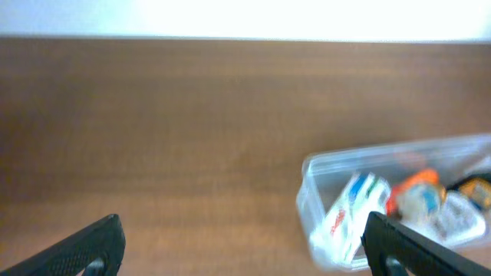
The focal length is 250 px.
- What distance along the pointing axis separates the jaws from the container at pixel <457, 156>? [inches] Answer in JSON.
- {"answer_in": 10.1}
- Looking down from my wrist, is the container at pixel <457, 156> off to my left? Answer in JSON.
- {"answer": false}
